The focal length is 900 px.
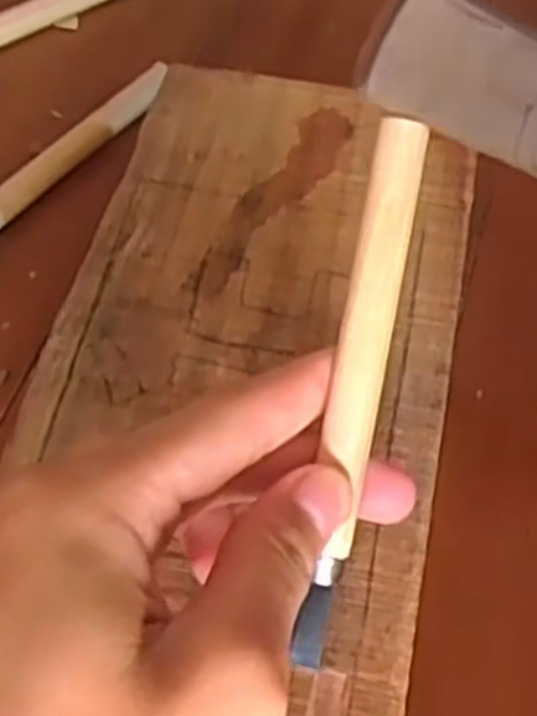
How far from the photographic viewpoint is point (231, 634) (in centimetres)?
15.0

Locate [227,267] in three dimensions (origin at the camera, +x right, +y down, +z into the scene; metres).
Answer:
(-0.012, -0.027, 0.275)

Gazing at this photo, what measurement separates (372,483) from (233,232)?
0.345 feet

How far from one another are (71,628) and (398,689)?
0.319ft

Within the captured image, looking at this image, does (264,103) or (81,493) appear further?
(264,103)

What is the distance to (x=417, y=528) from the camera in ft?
0.748

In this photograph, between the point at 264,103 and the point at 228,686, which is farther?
the point at 264,103

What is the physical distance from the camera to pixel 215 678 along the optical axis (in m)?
0.143

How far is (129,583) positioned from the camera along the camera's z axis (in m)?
0.151

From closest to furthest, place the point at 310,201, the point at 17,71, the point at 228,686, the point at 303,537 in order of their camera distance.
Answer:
the point at 228,686 → the point at 303,537 → the point at 310,201 → the point at 17,71

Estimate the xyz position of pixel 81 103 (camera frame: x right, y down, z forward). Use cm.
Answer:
(-7.7, -10.5, 37.6)

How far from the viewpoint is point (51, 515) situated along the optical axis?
0.505 ft

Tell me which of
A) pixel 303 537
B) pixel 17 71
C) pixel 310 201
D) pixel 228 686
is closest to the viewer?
pixel 228 686

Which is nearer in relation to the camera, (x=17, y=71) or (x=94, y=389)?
(x=94, y=389)

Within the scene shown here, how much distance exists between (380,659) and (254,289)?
11.3 cm

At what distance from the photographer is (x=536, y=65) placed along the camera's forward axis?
19.6cm

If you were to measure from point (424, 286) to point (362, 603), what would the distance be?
10.0 centimetres

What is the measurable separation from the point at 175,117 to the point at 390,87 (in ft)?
0.438

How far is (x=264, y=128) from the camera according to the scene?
1.015ft

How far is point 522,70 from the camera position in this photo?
0.642 feet

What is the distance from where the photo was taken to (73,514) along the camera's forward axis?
0.154 metres

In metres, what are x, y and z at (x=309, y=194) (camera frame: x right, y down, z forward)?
(0.013, -0.052, 0.290)

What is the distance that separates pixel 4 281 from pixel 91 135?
6.9 centimetres
